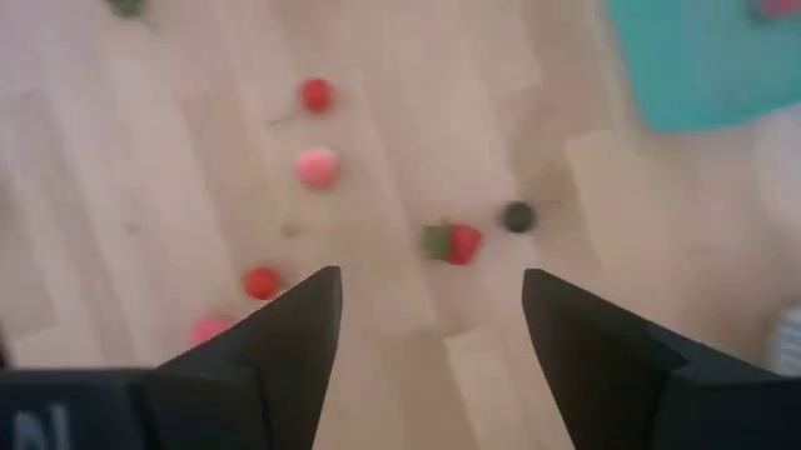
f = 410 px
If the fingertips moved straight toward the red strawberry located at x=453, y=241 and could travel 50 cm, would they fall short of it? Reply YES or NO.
NO
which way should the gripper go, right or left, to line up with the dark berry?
Right
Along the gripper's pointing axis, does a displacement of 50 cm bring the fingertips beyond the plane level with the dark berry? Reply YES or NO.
YES
